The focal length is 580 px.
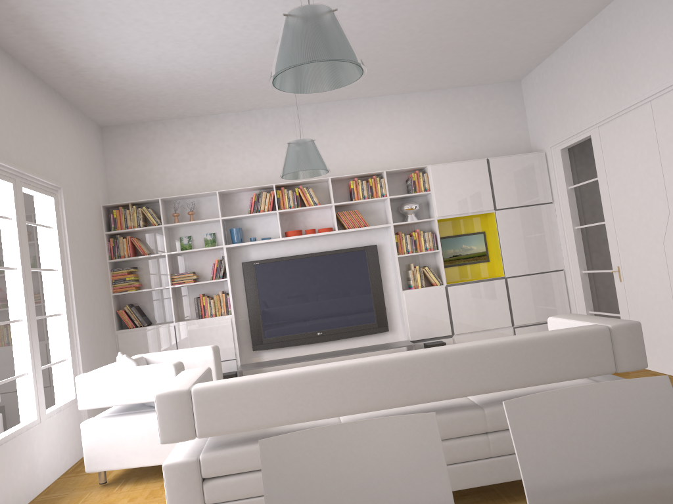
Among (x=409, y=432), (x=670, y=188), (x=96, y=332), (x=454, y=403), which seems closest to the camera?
(x=409, y=432)

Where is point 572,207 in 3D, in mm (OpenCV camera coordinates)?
(2733, -373, 6760)

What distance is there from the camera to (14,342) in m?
4.37

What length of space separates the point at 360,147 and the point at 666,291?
3801 millimetres

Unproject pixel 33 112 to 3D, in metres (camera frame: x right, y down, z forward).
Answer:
(-2.68, -1.13, 5.15)

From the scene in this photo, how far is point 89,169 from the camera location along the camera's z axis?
6.47 metres

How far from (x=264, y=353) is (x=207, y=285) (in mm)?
1077

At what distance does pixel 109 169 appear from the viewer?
23.4ft

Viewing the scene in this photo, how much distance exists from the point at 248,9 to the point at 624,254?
4236mm

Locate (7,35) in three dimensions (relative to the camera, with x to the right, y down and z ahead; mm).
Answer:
(-2545, -1586, 4508)

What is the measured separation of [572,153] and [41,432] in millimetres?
6208

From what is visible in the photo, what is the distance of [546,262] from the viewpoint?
708 cm

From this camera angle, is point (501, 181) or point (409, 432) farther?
point (501, 181)

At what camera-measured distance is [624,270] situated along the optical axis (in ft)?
19.1

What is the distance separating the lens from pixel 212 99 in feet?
21.9

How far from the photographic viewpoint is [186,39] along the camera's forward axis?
5.01 m

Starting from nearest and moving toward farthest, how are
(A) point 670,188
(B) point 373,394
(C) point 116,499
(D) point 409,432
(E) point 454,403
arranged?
(D) point 409,432, (B) point 373,394, (E) point 454,403, (C) point 116,499, (A) point 670,188

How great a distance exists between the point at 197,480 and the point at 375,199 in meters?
4.55

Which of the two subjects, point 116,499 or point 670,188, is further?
point 670,188

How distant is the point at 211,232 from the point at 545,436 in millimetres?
5943

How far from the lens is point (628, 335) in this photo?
3.15m

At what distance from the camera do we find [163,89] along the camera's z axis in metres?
6.16

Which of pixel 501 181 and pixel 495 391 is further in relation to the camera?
pixel 501 181
